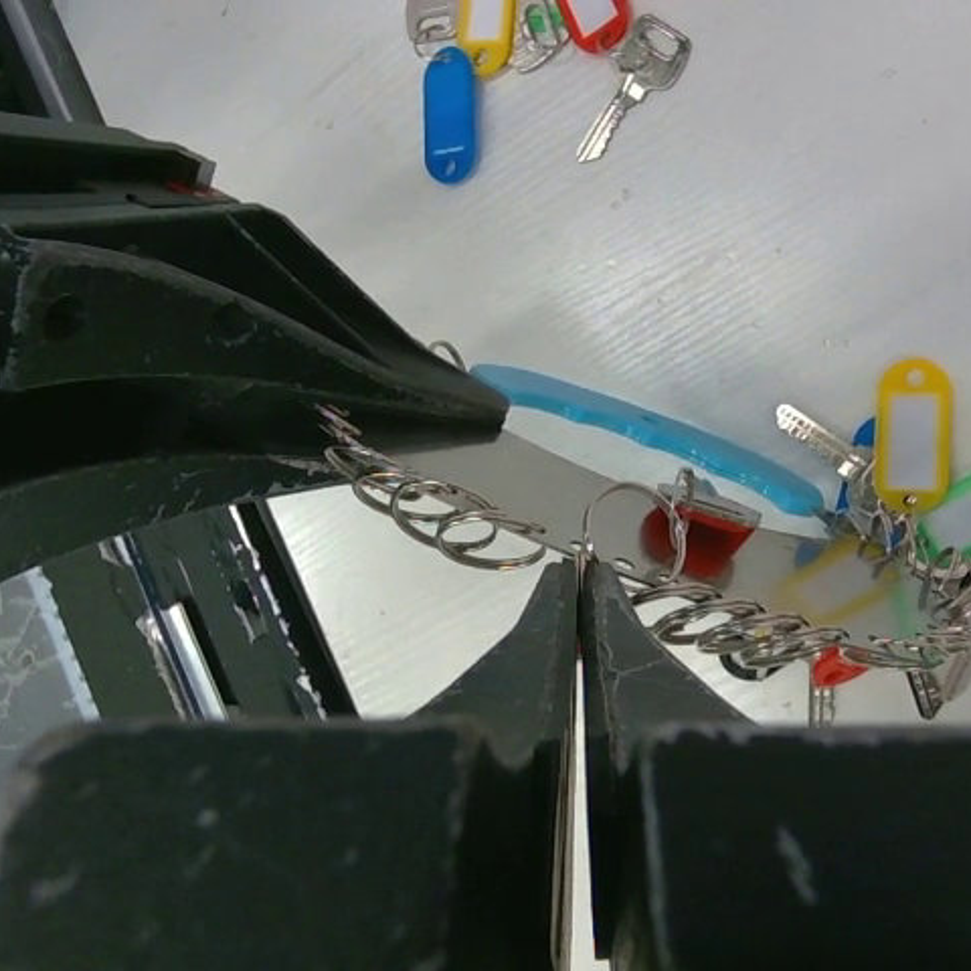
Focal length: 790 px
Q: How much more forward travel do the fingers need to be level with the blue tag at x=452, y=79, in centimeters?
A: 21.6
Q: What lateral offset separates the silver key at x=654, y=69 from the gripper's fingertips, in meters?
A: 0.024 right
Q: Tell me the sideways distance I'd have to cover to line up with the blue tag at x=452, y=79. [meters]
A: 0.049 left
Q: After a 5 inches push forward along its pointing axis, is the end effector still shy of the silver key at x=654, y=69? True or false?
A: True
